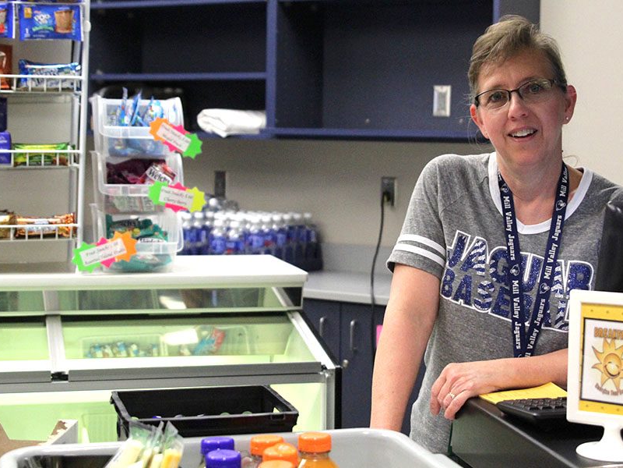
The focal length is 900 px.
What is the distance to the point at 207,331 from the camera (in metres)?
2.25

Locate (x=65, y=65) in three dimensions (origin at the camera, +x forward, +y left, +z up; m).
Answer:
(2.31, 0.63, 0.43)

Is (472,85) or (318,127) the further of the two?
(318,127)

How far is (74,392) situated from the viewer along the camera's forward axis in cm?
198

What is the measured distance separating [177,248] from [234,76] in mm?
1887

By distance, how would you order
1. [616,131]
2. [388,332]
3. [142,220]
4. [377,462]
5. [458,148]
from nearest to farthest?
1. [377,462]
2. [388,332]
3. [142,220]
4. [616,131]
5. [458,148]

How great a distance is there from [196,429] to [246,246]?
2.65 metres

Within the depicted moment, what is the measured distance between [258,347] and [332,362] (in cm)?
27

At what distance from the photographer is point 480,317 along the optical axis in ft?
5.90

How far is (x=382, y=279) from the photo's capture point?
13.4 ft

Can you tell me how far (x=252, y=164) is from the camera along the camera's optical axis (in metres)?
4.54

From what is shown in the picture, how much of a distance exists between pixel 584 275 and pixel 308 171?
108 inches

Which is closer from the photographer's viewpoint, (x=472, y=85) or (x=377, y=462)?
(x=377, y=462)

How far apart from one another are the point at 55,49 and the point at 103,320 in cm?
80

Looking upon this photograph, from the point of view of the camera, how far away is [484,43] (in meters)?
1.82

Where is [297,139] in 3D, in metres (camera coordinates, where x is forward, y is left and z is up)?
(4.10, 0.06, 0.43)

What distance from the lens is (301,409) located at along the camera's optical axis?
220cm

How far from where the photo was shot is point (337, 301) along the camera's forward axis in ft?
12.2

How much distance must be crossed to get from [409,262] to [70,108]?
1132 millimetres

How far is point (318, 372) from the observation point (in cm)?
202

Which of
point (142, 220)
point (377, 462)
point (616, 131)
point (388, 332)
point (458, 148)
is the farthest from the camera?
point (458, 148)

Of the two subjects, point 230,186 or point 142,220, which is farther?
point 230,186

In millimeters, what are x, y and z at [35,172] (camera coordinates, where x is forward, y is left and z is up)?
(2486, 761, 169)
